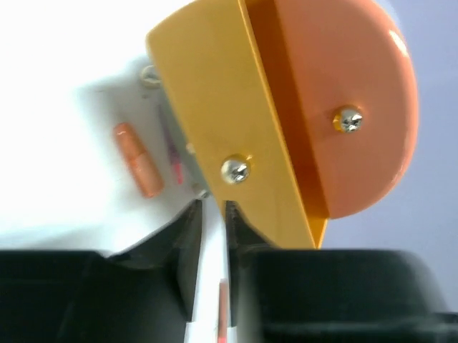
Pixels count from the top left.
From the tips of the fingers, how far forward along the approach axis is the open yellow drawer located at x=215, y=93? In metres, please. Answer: 0.095 metres
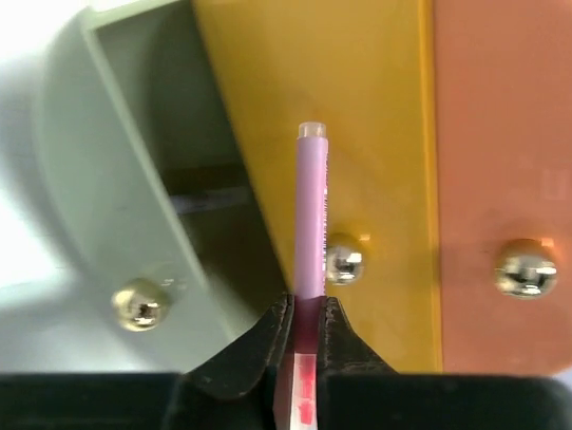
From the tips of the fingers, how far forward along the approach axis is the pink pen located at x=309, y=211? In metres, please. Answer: 0.009 metres
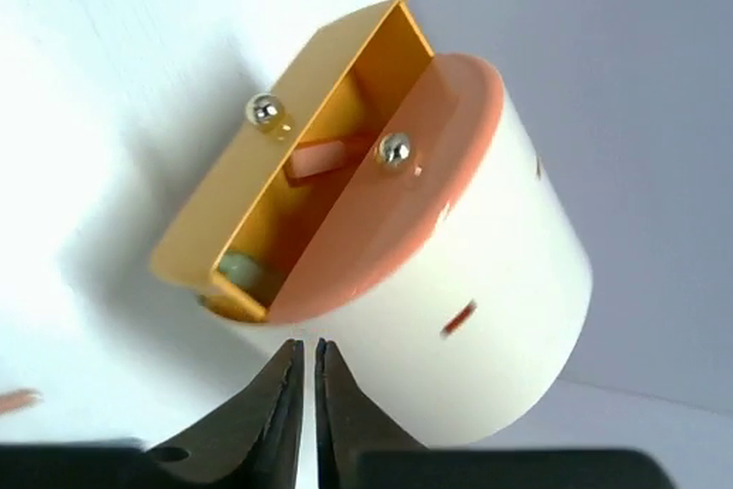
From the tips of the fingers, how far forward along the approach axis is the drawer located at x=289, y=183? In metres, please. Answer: 0.222 metres
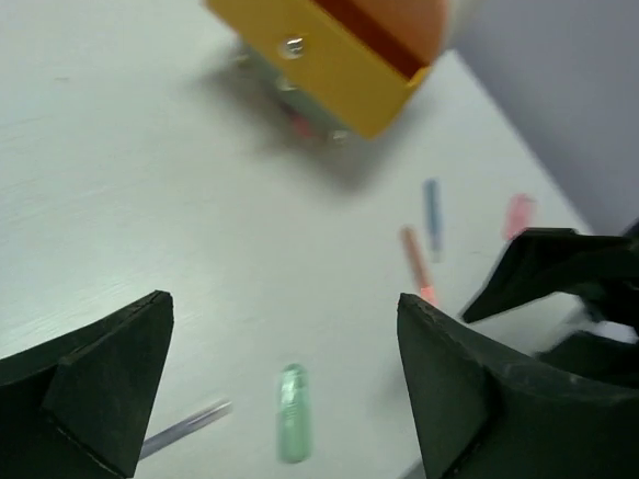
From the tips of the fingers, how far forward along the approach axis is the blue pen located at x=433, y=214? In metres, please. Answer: 0.311 metres
